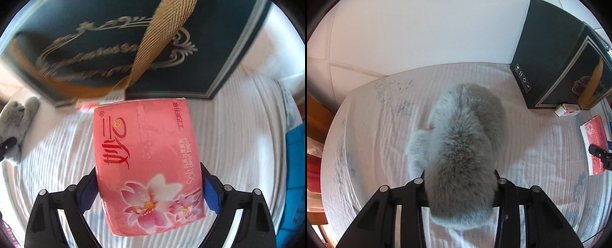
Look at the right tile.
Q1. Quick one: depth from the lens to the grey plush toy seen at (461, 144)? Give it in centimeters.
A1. Roughly 8.7 centimeters

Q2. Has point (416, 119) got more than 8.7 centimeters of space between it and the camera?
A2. Yep

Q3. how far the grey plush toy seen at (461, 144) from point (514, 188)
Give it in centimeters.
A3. Roughly 5.2 centimeters

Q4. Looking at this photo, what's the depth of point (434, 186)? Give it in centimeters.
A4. Roughly 7.6 centimeters

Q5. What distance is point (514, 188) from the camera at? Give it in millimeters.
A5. Roughly 70 millimeters

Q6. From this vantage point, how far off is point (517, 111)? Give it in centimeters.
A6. Roughly 18.3 centimeters

